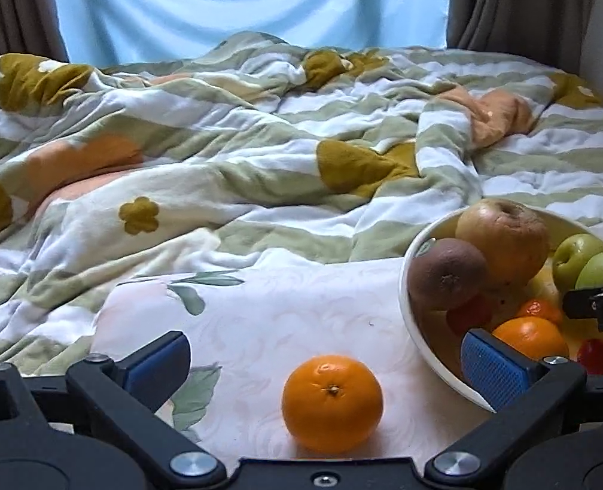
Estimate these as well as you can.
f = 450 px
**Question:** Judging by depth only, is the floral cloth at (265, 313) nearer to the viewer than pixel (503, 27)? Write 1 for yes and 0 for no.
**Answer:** 1

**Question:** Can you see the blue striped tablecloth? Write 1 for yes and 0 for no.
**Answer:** 0

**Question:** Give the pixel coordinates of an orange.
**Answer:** (332, 403)

